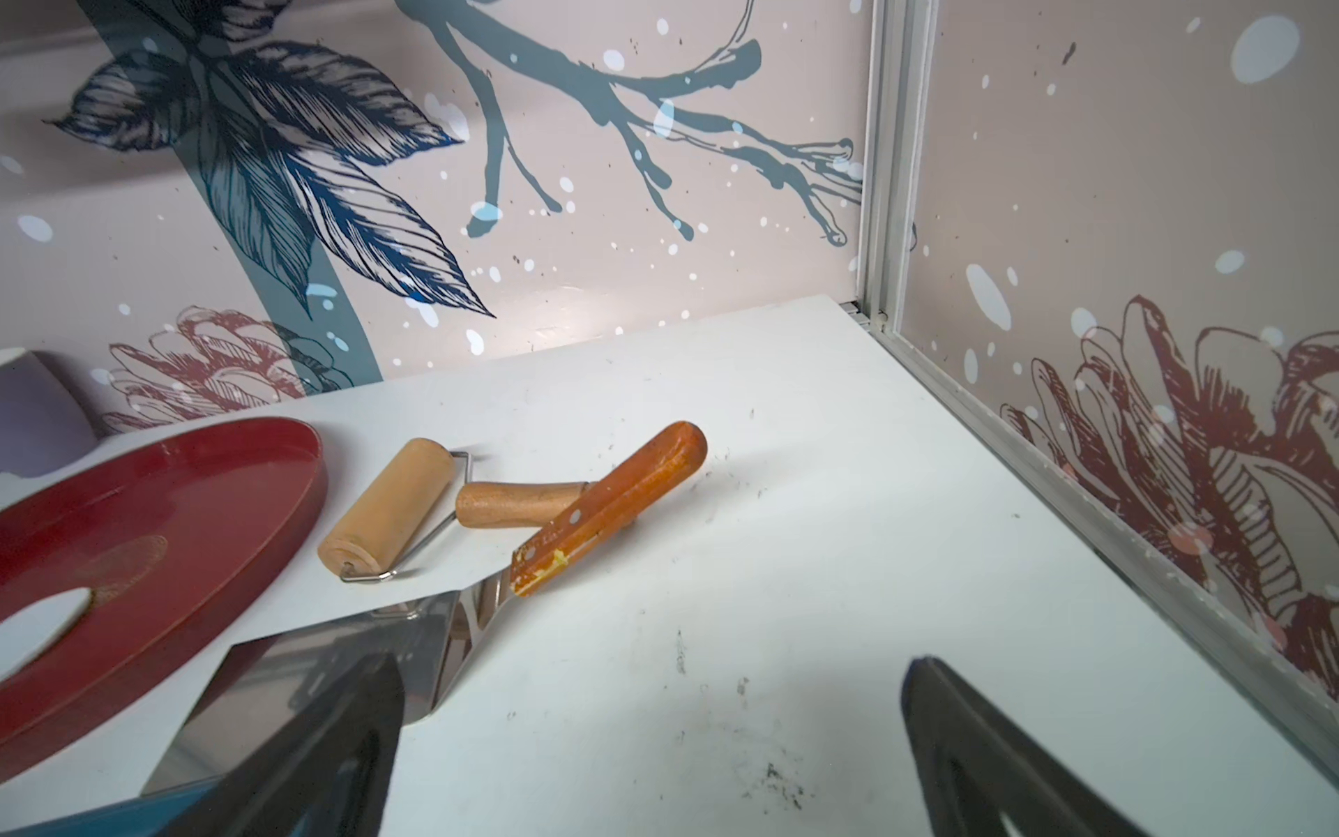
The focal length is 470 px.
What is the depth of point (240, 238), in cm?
46.9
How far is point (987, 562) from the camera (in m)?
0.247
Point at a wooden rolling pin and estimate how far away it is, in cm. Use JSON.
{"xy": [379, 524], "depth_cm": 29.4}
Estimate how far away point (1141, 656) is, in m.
0.202
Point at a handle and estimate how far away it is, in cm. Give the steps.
Position in the image: (667, 460)
Endpoints: (512, 582), (702, 433)
Size in pixels = sqrt((702 - 512)^2 + (582 - 433)^2) = 241 px
Actual size ≈ 11.6 cm
Distance from the camera = focal length * actual size / size in pixels = 470 * 11.6 / 241 = 22.6 cm
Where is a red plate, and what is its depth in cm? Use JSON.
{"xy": [174, 527], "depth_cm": 37.0}
